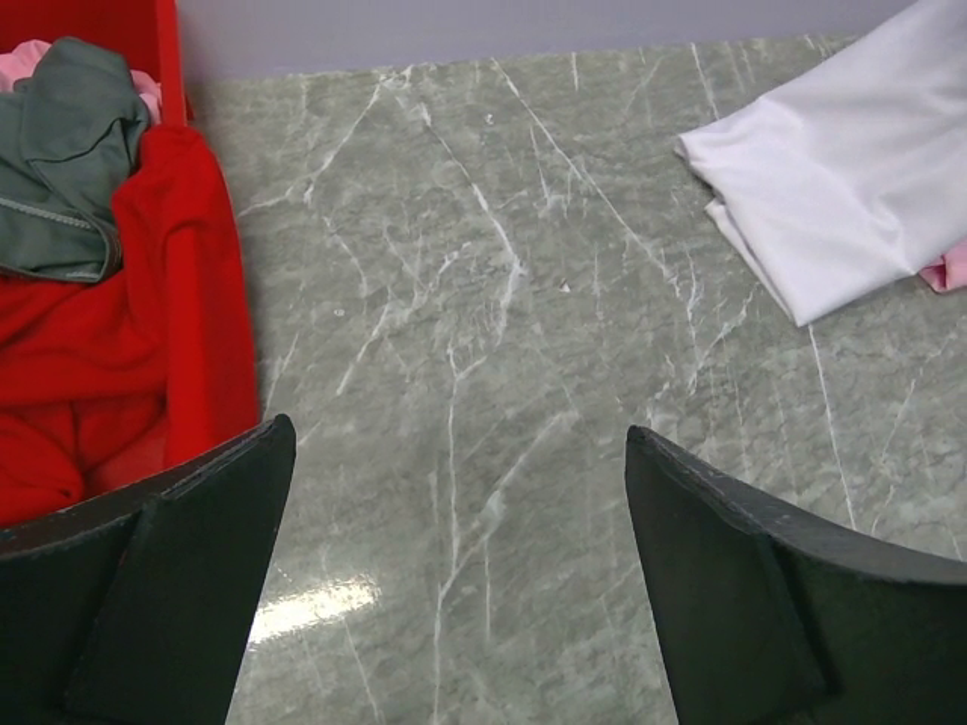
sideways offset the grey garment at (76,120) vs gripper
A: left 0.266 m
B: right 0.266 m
A: left 0.266 m
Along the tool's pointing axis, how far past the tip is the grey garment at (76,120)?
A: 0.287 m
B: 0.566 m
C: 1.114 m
A: 0.287 m
